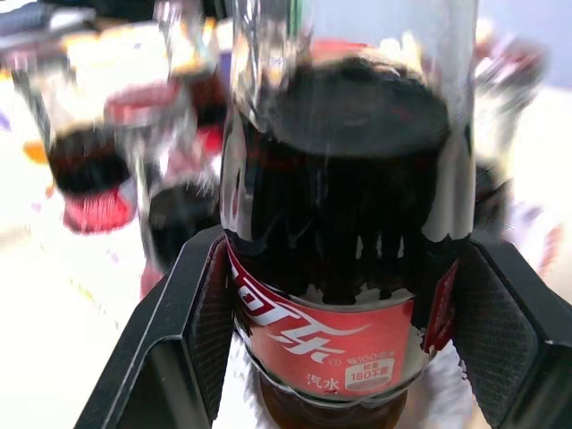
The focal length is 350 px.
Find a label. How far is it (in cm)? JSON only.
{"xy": [326, 353], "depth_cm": 6.8}
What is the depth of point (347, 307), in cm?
6.2
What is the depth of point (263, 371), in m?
0.085
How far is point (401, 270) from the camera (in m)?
0.060
